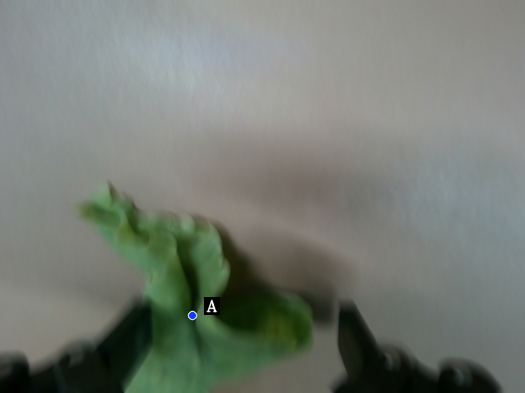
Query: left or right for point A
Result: The side of the gripper that point A is on is the left.
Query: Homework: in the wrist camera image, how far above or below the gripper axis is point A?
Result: The vertical component of point A's offset from the gripper axis, in the wrist image, is 1.1 centimetres up.
